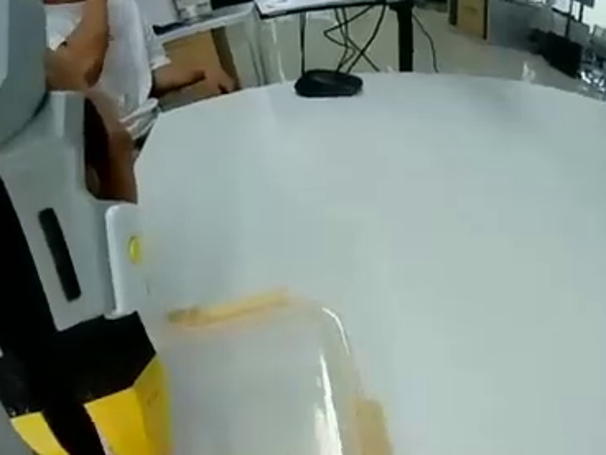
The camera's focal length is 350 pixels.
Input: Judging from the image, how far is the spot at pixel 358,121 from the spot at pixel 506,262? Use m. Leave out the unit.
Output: 0.263
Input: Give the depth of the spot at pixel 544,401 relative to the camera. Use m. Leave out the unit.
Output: 0.171
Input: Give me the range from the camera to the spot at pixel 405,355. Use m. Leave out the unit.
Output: 0.209
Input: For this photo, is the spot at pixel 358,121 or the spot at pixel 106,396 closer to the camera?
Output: spot at pixel 106,396
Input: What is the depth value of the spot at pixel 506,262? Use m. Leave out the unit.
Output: 0.256
